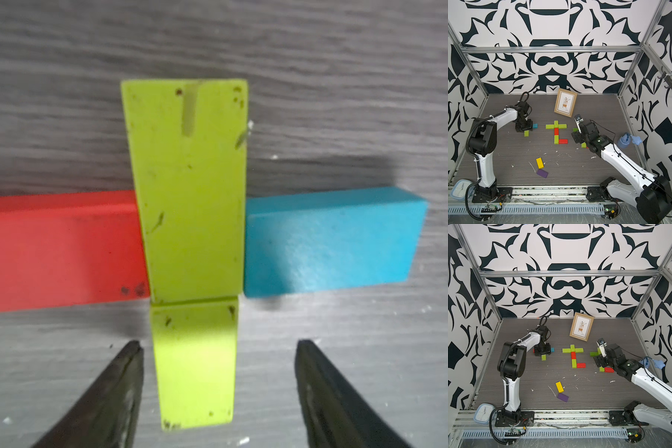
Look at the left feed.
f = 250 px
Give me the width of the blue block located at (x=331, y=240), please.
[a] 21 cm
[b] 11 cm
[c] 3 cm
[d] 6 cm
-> c
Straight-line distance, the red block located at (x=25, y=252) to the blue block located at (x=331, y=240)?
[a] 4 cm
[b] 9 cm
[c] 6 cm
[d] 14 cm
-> b
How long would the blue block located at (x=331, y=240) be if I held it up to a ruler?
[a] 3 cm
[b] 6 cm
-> b
